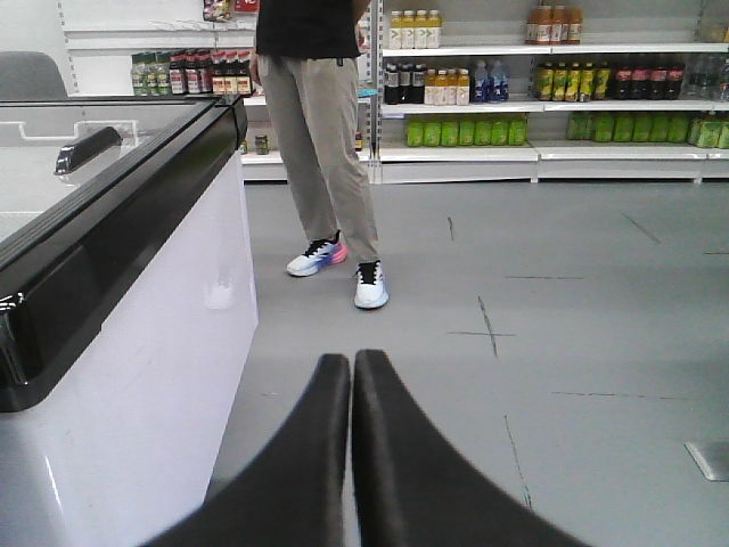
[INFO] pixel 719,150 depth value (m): 3.1
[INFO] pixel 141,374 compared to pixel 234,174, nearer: pixel 141,374
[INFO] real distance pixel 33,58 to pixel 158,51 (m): 1.3
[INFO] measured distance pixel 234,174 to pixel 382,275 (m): 1.0
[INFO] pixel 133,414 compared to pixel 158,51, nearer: pixel 133,414
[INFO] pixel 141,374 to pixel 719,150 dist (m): 3.5
